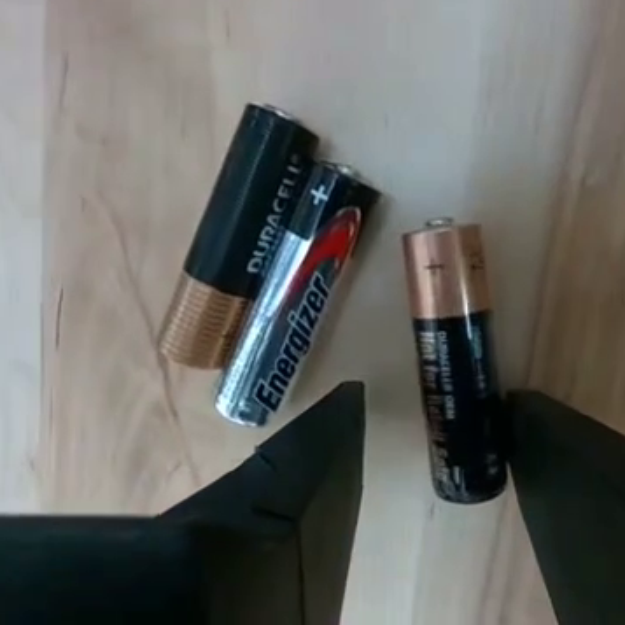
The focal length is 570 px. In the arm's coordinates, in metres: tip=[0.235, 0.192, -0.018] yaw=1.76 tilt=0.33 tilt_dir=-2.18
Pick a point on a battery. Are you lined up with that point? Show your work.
Battery: pixel (265, 170)
Going straight down, the gripper lands at: (441, 414)
Gap right in the image ≈ -0.022 m
Gap up in the image ≈ 0.043 m
Image right, in the arm's axes = (cos(yaw), sin(yaw)) = (cos(1.76), sin(1.76)) = (-0.188, 0.982)
Image up, in the arm's axes = (-sin(yaw), cos(yaw)) = (-0.982, -0.188)
Move = gap right * image right + gap up * image up = -0.022 * (-0.188, 0.982) + 0.043 * (-0.982, -0.188) = (-0.038, -0.030) m
Goal = tip + move = (0.235, 0.192) + (-0.038, -0.030) = (0.197, 0.162) m
Distance to move = sqrt((-0.038)^2 + (-0.030)^2) = 0.048 m
Lined up (within 0.02 m)? 0.048 >= 0.02, so no
